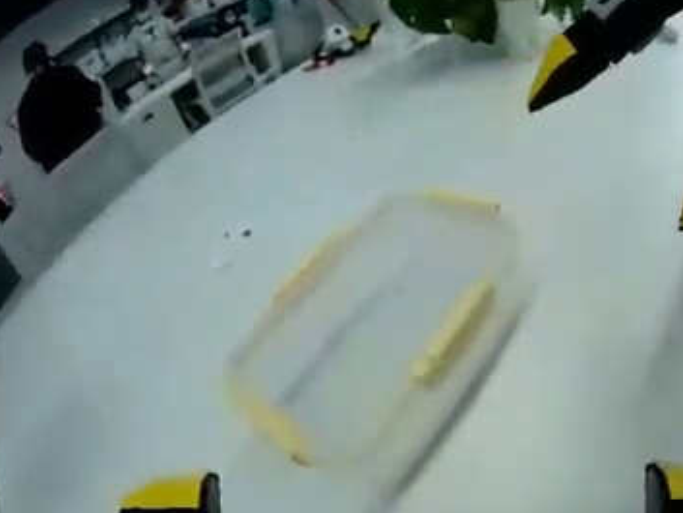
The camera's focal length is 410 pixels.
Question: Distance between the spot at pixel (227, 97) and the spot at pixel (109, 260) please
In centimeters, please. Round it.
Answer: 244 centimeters

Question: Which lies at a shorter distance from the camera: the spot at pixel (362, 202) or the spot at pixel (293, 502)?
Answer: The spot at pixel (293, 502)

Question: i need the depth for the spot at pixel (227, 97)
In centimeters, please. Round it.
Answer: 272 centimeters

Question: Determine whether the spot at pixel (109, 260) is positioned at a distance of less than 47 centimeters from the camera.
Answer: No

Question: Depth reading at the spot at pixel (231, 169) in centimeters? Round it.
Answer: 65 centimeters

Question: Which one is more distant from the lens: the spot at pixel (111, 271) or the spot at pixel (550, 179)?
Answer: The spot at pixel (111, 271)

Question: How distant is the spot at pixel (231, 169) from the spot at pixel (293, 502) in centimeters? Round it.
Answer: 54 centimeters

